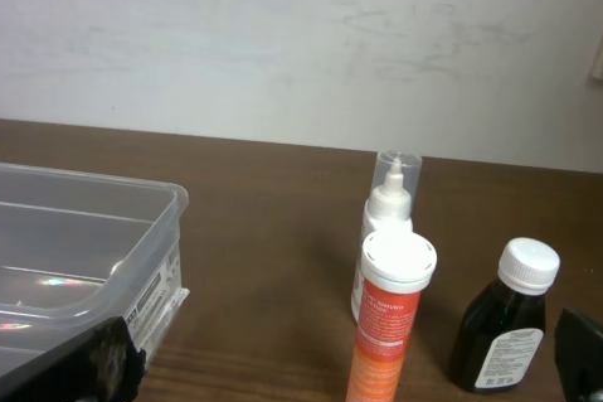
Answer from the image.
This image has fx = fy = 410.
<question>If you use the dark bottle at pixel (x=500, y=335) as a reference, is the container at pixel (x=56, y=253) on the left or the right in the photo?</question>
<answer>left</answer>
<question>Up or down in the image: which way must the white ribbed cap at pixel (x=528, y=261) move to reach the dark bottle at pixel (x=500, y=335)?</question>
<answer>down</answer>
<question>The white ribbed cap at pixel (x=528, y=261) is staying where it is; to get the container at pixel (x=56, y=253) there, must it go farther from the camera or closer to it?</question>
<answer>closer</answer>
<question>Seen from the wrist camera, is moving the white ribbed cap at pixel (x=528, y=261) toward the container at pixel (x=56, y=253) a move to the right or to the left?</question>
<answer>left</answer>
